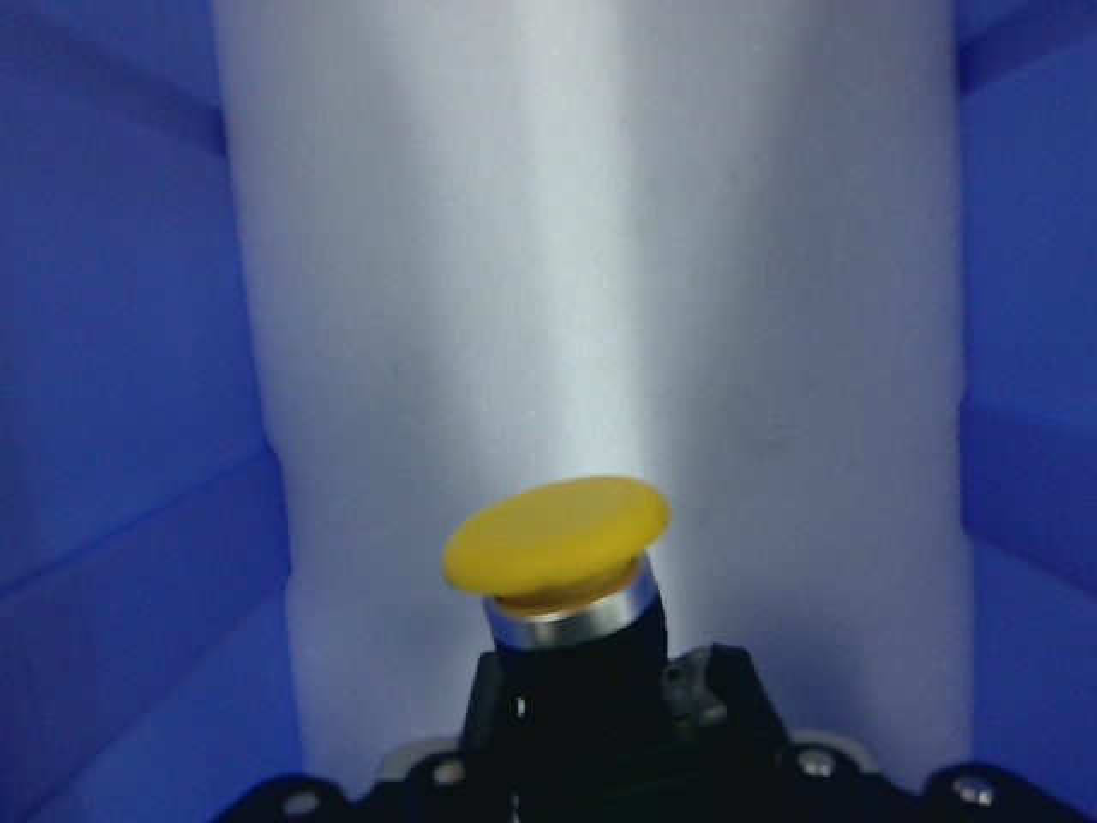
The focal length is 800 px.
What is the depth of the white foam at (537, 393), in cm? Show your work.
Physical span ≈ 17.3 cm
Edge pixels: (263, 396), (959, 389)
Span in the image = √((959 − 263)² + (396 − 389)²) = 696 px
Distance = focal length × physical span / span in the image = 800 × 17.3 / 696 = 19.9 cm
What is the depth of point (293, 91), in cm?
19.1
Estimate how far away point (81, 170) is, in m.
0.134
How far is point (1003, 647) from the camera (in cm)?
19.1
